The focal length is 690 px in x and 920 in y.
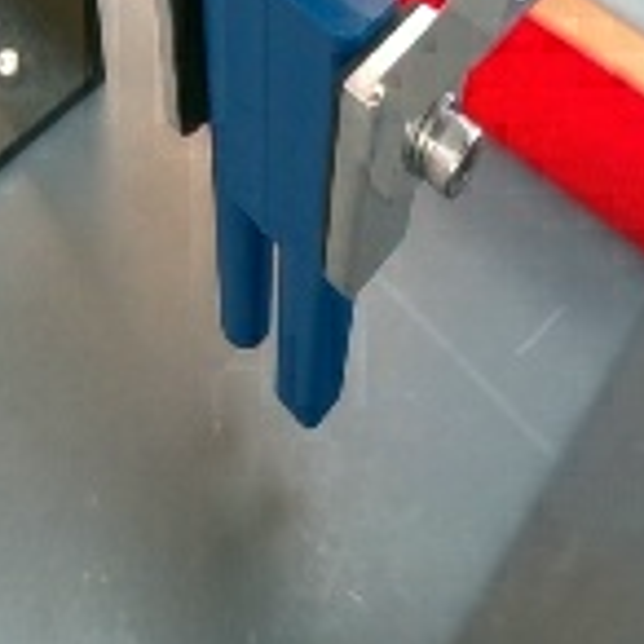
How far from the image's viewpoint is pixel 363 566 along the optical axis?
0.220 meters

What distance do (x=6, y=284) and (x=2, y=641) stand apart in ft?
0.309

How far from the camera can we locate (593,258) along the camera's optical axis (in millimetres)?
284

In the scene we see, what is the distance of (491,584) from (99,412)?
0.437 feet

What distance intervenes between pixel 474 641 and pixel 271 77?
5.55 inches

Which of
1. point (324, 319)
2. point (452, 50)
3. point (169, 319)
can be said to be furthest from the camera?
point (169, 319)

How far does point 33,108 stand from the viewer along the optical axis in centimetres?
26.1

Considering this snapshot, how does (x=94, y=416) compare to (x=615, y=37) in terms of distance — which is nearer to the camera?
(x=94, y=416)

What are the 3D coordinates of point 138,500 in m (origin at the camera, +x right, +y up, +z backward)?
(-0.059, -0.043, -0.216)

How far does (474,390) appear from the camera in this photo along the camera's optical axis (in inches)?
9.91

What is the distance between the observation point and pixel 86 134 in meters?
0.269

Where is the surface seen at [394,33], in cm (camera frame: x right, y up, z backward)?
(1.1, 3.3, -10.6)

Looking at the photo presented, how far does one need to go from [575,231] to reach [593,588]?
0.125 metres

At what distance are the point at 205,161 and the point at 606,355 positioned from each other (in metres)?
0.162

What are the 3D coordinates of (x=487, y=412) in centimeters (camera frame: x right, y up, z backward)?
(5.7, -2.4, -24.9)

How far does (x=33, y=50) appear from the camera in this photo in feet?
0.894

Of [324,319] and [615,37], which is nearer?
[324,319]

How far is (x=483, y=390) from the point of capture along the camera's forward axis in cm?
25.2

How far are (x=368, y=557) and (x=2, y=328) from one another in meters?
0.137

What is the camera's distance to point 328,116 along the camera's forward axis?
11.6 cm

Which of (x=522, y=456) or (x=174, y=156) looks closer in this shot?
(x=522, y=456)

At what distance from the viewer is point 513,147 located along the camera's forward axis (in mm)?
297

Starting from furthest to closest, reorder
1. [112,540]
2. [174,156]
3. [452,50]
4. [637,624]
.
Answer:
[174,156]
[112,540]
[637,624]
[452,50]
